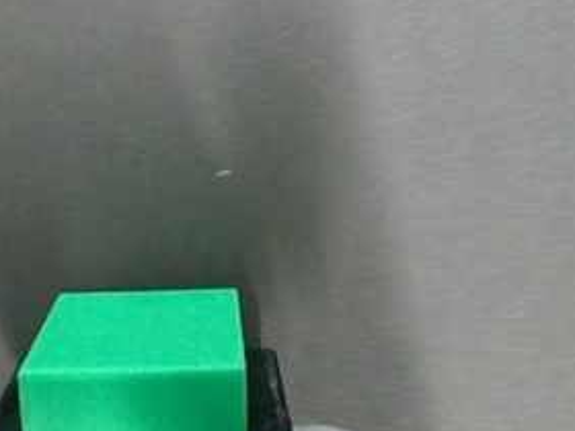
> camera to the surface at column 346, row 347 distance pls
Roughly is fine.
~17cm
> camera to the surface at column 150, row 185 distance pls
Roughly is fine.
~16cm
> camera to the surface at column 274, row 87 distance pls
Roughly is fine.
~15cm
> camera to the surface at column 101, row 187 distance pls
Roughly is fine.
~16cm
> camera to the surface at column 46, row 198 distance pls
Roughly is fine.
~16cm
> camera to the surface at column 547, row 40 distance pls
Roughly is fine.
~15cm
